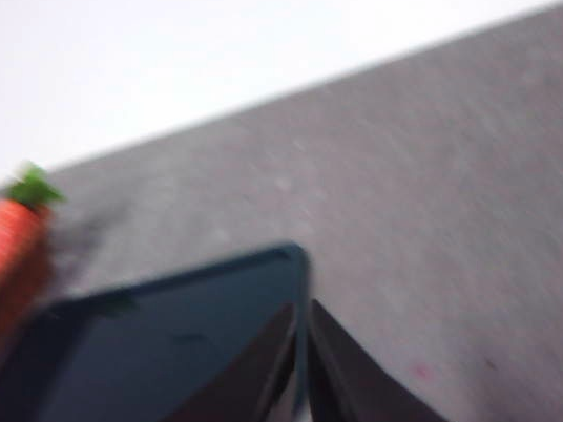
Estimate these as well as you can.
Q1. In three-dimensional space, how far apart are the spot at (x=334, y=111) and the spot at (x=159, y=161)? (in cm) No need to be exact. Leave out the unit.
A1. 26

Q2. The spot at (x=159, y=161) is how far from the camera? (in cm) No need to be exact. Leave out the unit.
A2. 68

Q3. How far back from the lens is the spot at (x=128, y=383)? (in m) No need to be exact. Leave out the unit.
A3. 0.33

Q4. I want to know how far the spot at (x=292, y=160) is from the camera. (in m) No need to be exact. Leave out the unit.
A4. 0.54

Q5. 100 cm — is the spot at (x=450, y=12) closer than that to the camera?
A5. Yes

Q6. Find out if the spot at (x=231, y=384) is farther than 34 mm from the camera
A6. Yes

